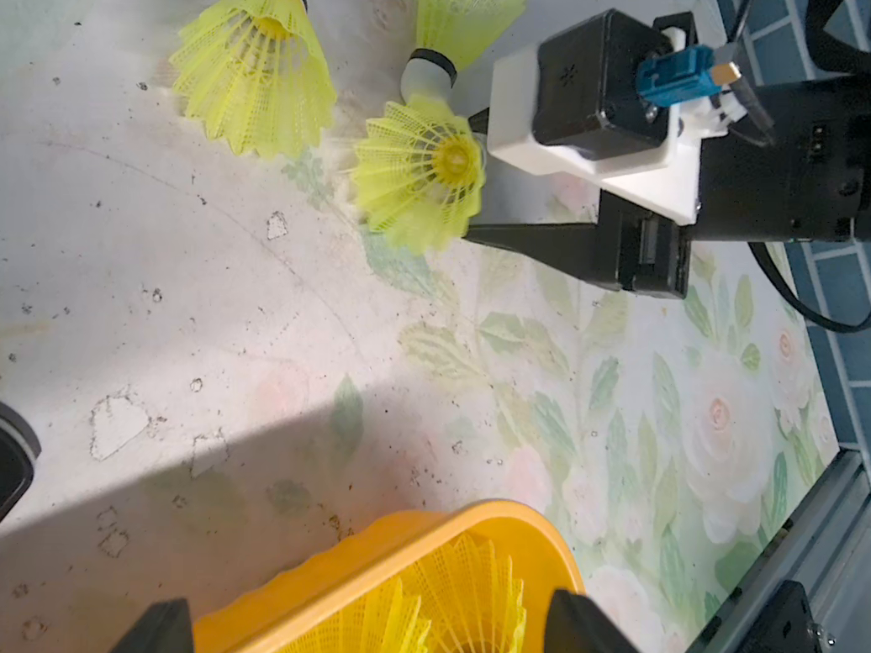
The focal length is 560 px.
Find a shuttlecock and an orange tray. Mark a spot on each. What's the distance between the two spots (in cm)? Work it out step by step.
Shuttlecock: at (254, 87), depth ~ 23.5 cm
Orange tray: at (546, 556), depth ~ 22.3 cm
Offset across the image ~ 21.3 cm
Depth offset = 23.5 - 22.3 = 1.2 cm
Straight-line distance = sqrt(offset across the image**2 + depth offset**2) = sqrt(21.3**2 + 1.2**2) = 21.3 cm
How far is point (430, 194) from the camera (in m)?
0.26
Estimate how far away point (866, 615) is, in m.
0.52
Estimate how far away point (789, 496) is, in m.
0.48
